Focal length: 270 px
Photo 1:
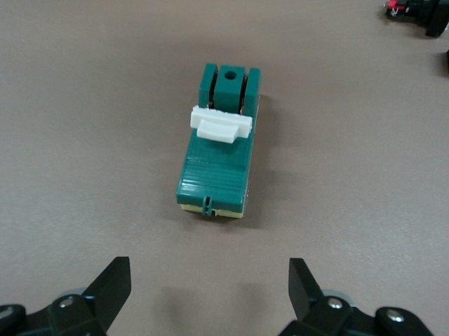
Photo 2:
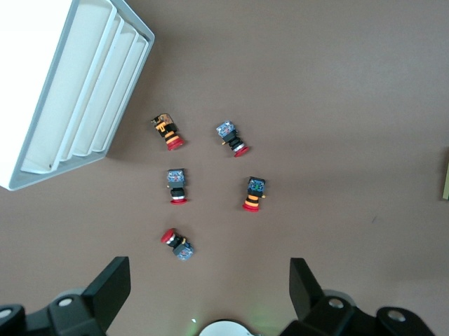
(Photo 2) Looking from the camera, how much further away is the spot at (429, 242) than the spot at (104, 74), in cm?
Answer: It's 21.8 cm deeper.
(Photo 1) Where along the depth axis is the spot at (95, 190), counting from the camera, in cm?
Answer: Its depth is about 20.7 cm.
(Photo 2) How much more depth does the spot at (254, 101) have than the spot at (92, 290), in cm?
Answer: Around 47.6 cm deeper.
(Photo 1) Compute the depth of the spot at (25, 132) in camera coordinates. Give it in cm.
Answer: About 23.4 cm from the camera.
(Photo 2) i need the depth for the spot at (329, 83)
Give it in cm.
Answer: It's 58.6 cm away.
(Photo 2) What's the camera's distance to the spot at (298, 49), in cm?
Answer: The depth is 57.1 cm.
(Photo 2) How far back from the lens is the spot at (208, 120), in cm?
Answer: About 59.9 cm.
